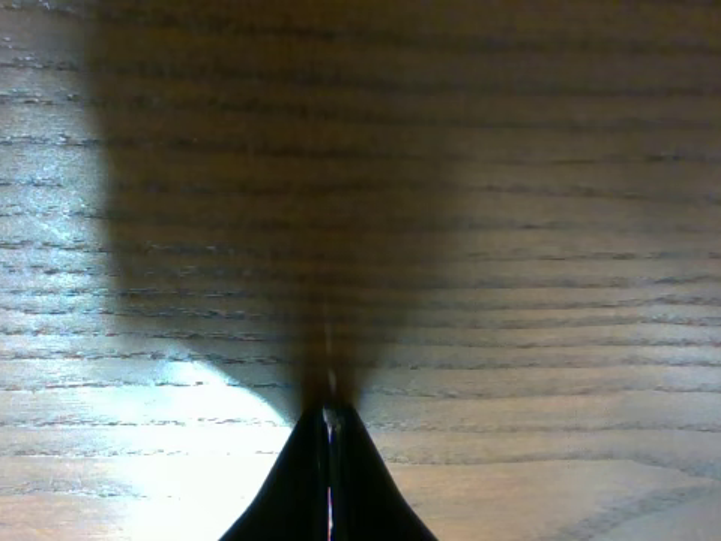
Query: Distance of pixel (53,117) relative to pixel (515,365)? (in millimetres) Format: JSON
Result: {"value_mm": 87}
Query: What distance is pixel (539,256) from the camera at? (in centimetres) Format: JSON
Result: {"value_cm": 8.4}
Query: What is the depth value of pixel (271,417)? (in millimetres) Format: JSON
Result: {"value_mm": 92}
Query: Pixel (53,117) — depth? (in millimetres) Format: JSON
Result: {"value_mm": 59}
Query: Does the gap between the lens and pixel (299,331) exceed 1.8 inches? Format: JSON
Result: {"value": true}
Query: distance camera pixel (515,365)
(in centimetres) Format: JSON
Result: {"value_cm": 9.6}
